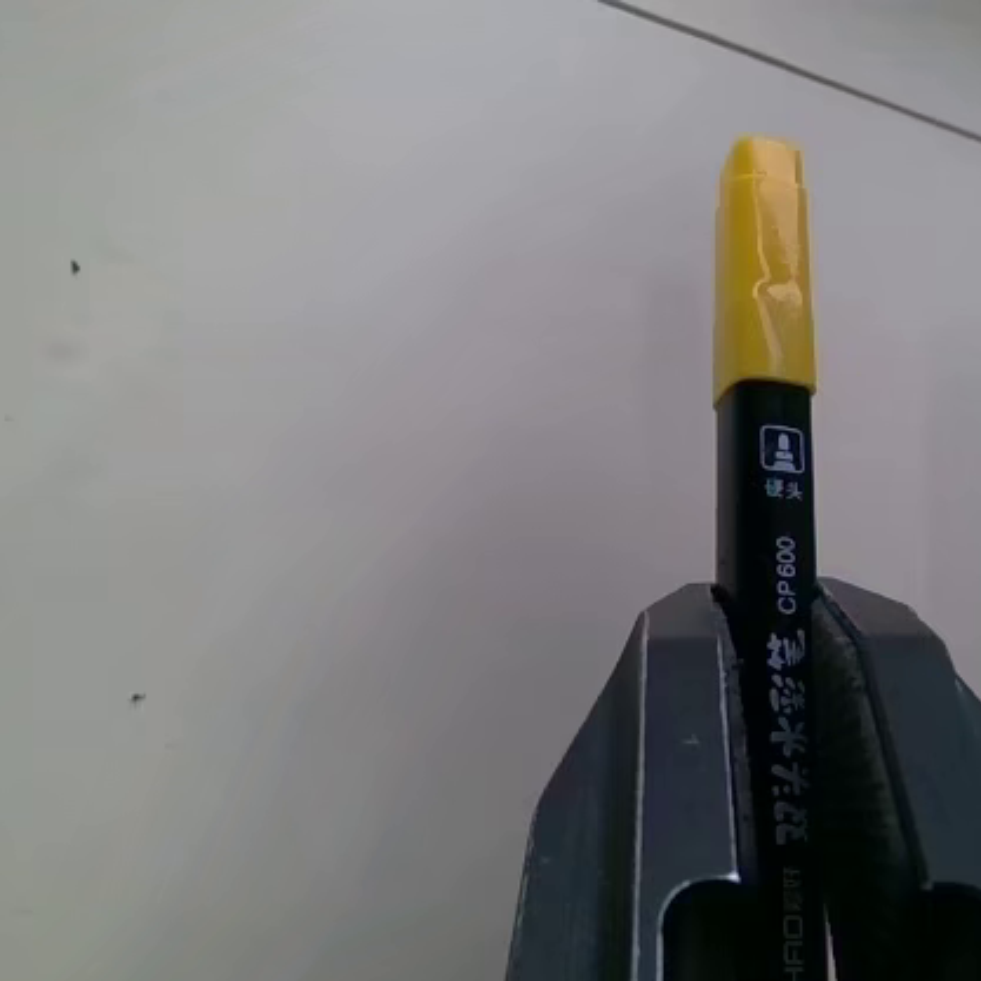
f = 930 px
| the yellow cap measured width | 10 millimetres |
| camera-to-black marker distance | 85 millimetres |
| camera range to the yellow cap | 102 millimetres |
